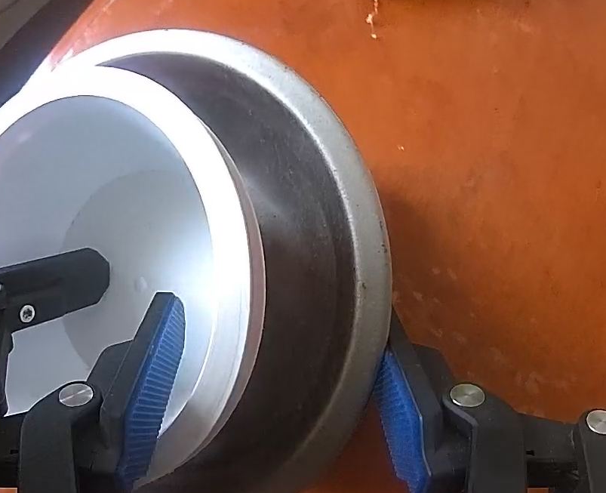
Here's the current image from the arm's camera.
How far back from the lens is the surface at x=358, y=79?
roughly 23.8 centimeters
The surface at x=88, y=204 further away than the surface at x=527, y=298? Return a boolean.
false
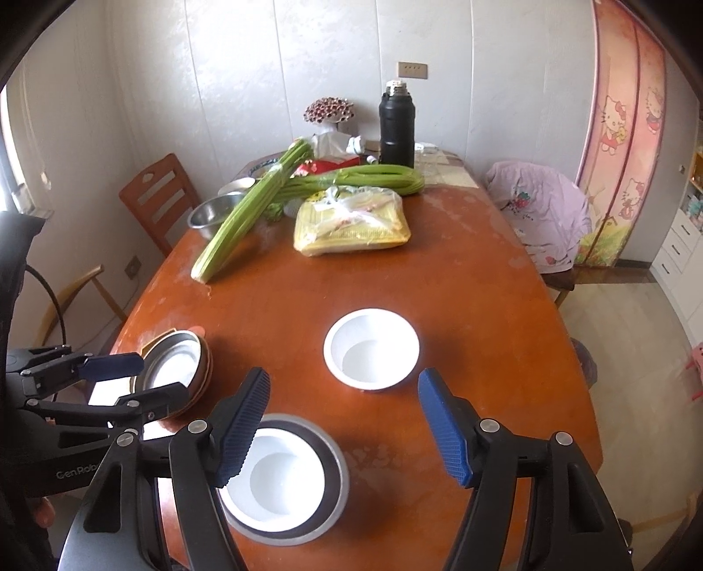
How far back from the lens is the surface at x=443, y=275?
roughly 44.4 centimeters
The surface at x=298, y=477 further away than the surface at x=194, y=105? Return a boolean.
false
